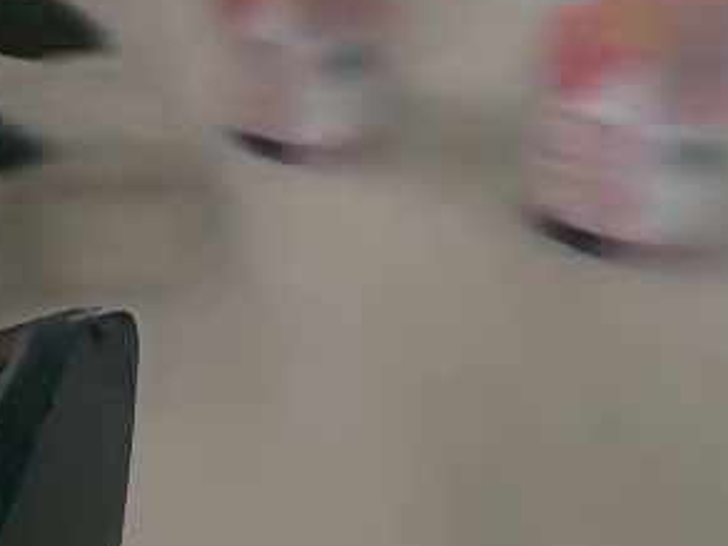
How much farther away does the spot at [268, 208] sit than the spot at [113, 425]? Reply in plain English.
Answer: The depth of the spot at [268, 208] minus the depth of the spot at [113, 425] comes out to 0.270 m.
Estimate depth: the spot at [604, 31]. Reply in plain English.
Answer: The spot at [604, 31] lies at roughly 0.288 m from the camera.
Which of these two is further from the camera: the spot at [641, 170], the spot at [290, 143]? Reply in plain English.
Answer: For the spot at [641, 170] versus the spot at [290, 143], the deeper object is the spot at [290, 143].
